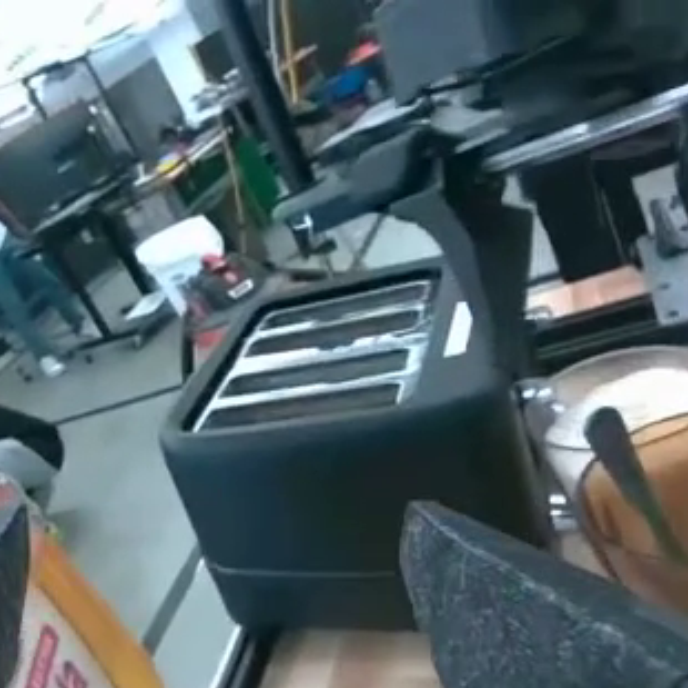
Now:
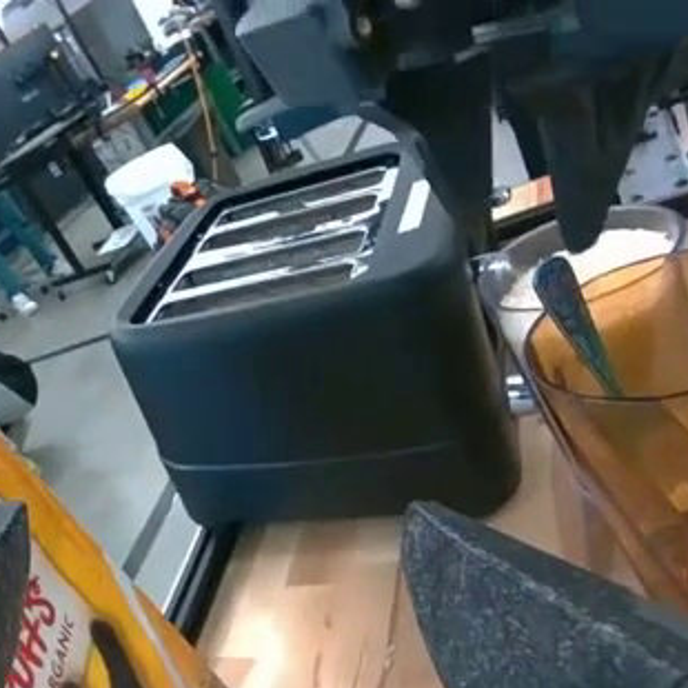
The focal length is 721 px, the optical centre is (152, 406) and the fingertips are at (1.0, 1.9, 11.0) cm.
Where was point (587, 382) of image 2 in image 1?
[638, 530]
